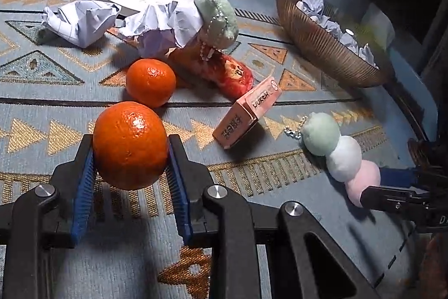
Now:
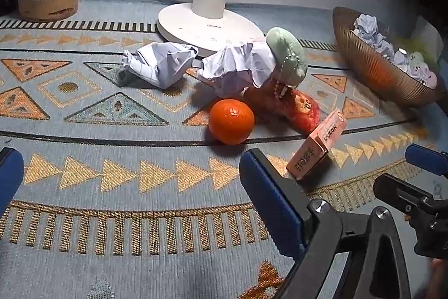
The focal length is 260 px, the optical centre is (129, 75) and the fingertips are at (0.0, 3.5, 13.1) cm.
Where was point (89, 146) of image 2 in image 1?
[0, 105]
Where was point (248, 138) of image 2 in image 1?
[168, 101]
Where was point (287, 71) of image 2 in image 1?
[214, 32]
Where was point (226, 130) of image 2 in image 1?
[144, 90]
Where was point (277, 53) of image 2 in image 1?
[205, 13]
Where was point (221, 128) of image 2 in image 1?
[138, 89]
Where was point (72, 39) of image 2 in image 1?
out of view
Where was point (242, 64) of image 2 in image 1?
[165, 22]
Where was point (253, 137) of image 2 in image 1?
[176, 100]
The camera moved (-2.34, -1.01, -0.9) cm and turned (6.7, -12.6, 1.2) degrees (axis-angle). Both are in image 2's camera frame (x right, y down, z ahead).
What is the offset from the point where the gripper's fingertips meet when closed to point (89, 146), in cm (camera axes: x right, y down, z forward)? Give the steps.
In image 1: (0, 105)
Lens distortion: too large to triangulate
Estimated depth ≈ 19.4 cm
Right of the camera ≈ -3.1 cm
Down from the camera ≈ 5.5 cm
Offset = (right, down, depth) − fingertips = (-3.1, 5.5, 19.4) − (0.0, 3.5, 13.1) = (-3.1, 2.0, 6.3) cm
Between the fingers? no
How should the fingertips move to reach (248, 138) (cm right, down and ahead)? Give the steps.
In image 1: (168, 101)
Lens distortion: too large to triangulate
Estimated depth ≈ 20.7 cm
Right of the camera ≈ 10.4 cm
Down from the camera ≈ 5.5 cm
Offset = (right, down, depth) − fingertips = (10.4, 5.5, 20.7) − (0.0, 3.5, 13.1) = (10.4, 2.0, 7.6) cm
Between the fingers? no
